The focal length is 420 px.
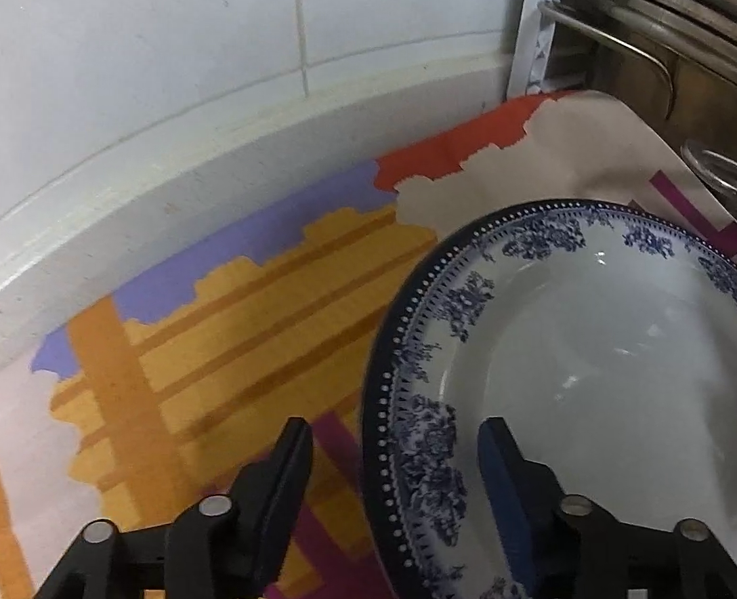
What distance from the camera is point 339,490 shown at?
114mm

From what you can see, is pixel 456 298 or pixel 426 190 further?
pixel 426 190

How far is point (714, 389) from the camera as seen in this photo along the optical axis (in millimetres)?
122

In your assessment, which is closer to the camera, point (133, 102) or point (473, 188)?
point (133, 102)

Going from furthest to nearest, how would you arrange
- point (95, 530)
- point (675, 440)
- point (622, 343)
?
point (622, 343) > point (675, 440) > point (95, 530)

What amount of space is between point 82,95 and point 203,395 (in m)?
0.119

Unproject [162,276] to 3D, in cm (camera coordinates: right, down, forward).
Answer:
(-8.4, -1.0, 15.5)

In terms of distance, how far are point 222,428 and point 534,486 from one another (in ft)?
0.313

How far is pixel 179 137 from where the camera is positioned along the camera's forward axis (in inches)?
5.84

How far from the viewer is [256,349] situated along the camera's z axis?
0.464ft

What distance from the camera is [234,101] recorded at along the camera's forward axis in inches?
6.13

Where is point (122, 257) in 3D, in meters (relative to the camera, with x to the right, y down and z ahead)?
(-0.100, -0.018, 0.148)

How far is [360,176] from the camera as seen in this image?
188 millimetres

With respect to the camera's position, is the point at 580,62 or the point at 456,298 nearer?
the point at 456,298

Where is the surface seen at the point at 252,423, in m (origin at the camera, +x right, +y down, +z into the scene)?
(-0.038, 0.039, 0.126)

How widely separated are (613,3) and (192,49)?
191mm

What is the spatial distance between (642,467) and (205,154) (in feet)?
0.650

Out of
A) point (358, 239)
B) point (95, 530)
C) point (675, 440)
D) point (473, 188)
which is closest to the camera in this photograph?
point (95, 530)

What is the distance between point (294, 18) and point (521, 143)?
0.135 meters

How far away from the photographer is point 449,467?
108 millimetres

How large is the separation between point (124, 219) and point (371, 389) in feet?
0.379

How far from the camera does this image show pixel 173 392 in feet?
0.430

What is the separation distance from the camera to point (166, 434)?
12.3 cm
